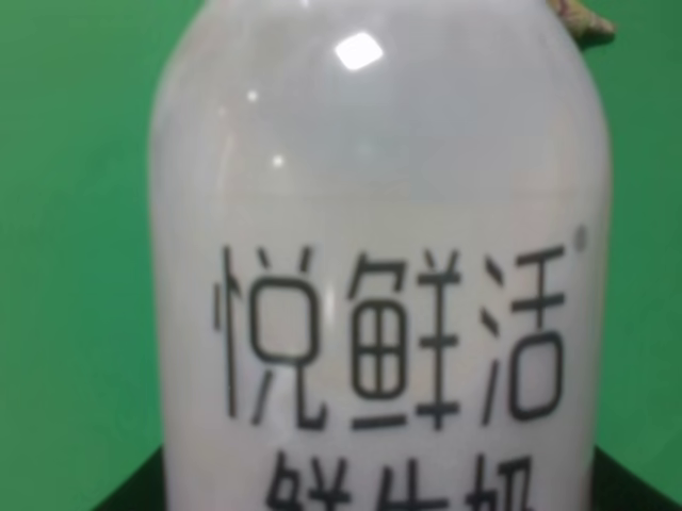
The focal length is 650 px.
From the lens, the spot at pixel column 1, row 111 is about 38.5 centimetres away.
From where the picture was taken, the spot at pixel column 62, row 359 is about 34.5 centimetres away.
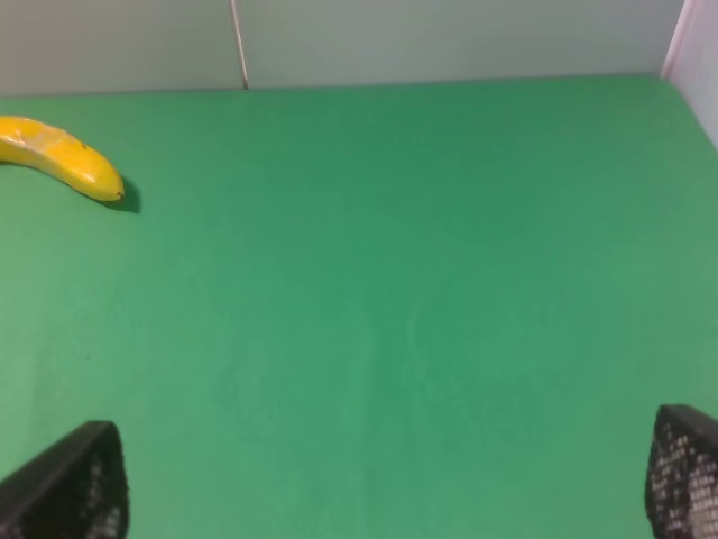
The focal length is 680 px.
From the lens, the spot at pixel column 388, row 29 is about 61.2 centimetres away.
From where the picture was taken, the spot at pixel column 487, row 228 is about 52.0 centimetres away.
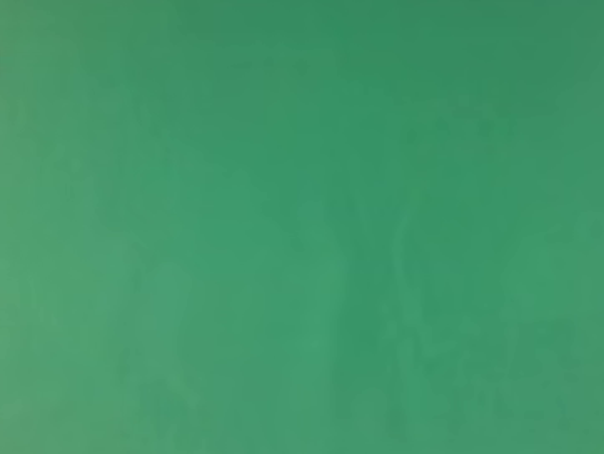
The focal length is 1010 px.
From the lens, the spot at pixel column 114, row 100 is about 52.3 centimetres away.
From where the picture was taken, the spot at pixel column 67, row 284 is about 44.8 centimetres away.
